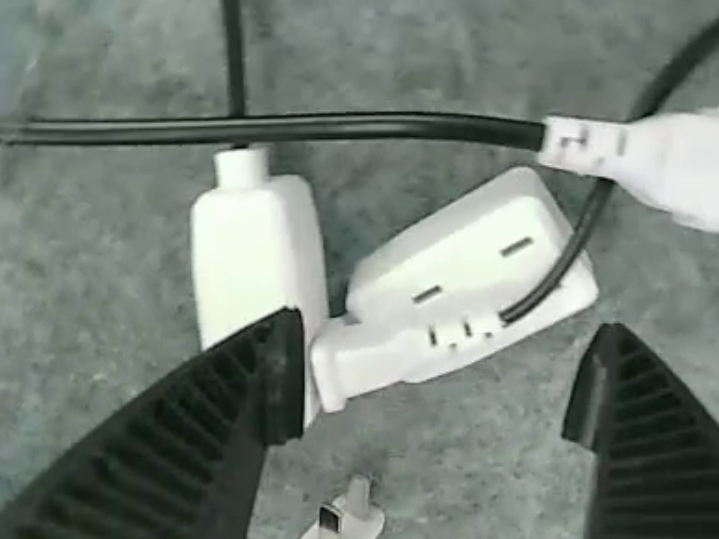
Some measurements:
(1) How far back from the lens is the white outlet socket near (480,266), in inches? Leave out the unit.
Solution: 7.0
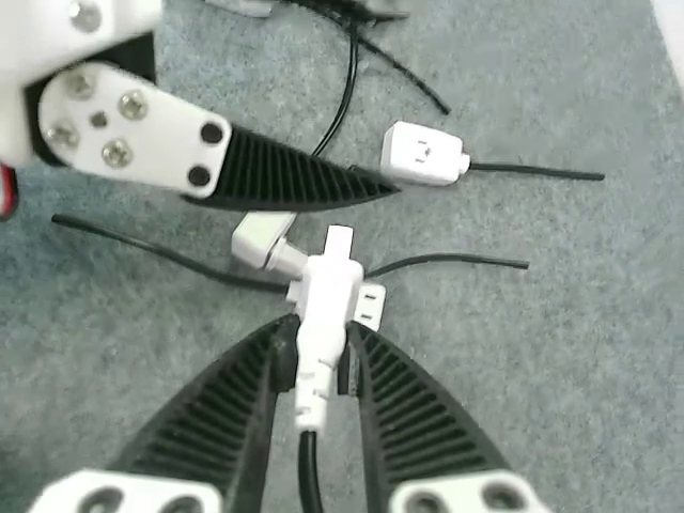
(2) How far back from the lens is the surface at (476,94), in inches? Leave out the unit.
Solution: 13.6
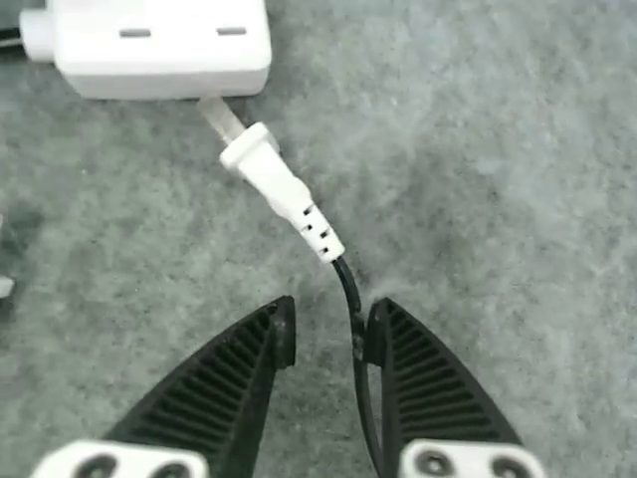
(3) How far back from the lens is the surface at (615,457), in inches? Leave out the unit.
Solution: 7.1
